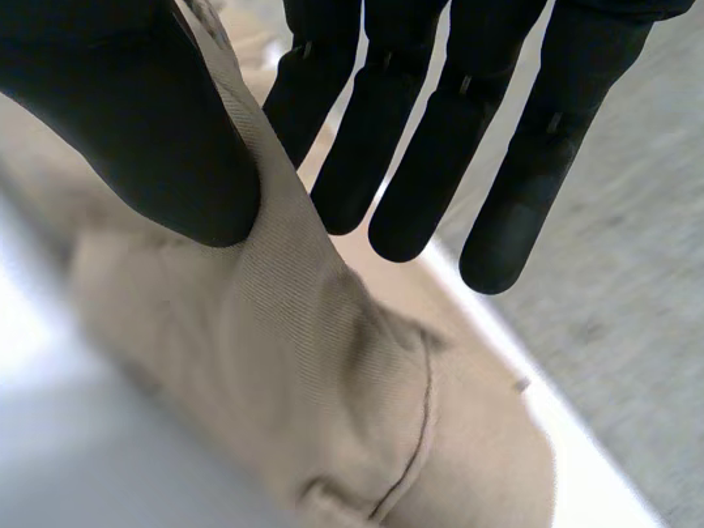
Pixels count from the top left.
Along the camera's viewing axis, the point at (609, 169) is 0.575 m out.
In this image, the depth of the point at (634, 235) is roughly 0.562 m.
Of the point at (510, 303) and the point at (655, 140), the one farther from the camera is the point at (510, 303).
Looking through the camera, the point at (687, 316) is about 0.535 m away.
